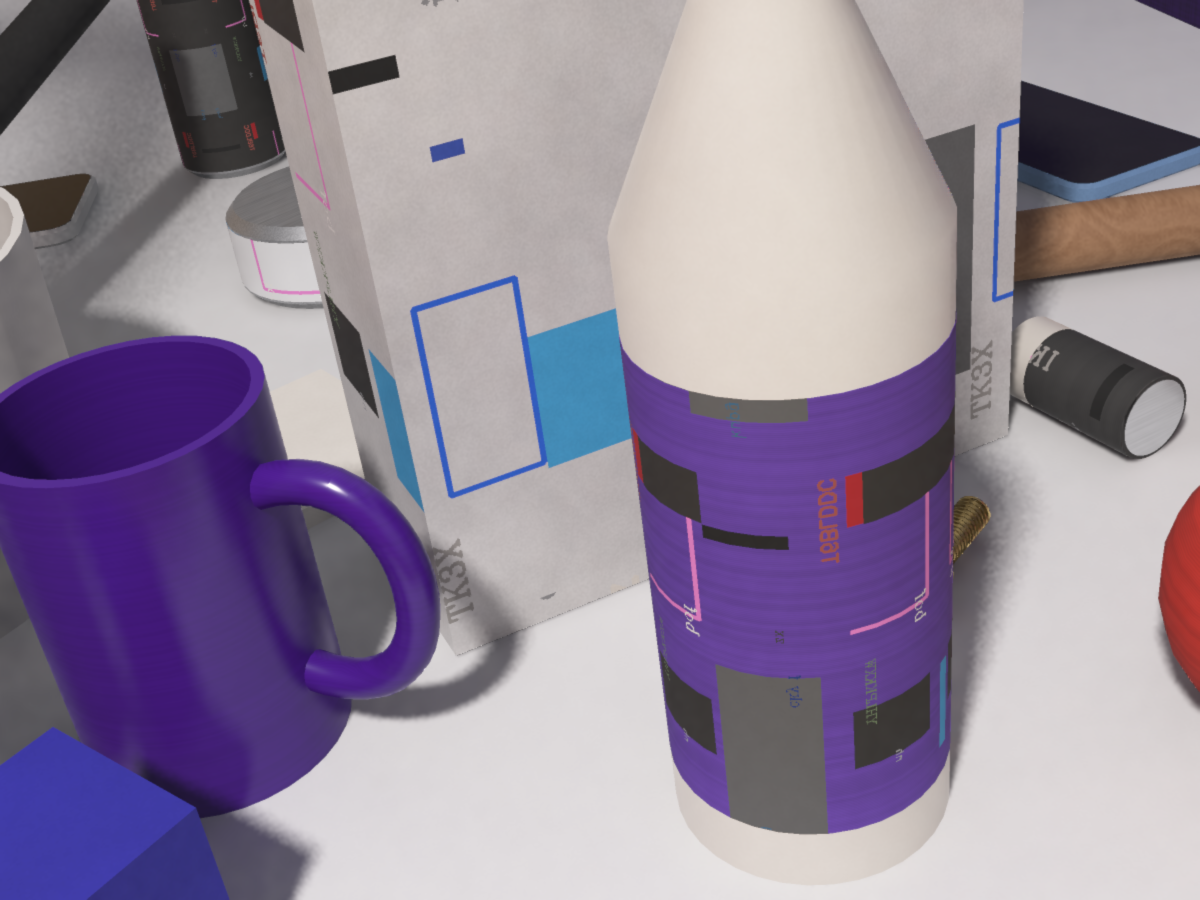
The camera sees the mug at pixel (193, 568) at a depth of 30.5 centimetres.
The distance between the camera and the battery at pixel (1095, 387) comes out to 41.2 centimetres.
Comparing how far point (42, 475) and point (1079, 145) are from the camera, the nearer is point (42, 475).
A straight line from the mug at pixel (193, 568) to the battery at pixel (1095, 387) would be 25.5 centimetres long.
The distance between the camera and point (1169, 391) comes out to 40.8 centimetres.
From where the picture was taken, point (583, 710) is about 35.3 centimetres away.
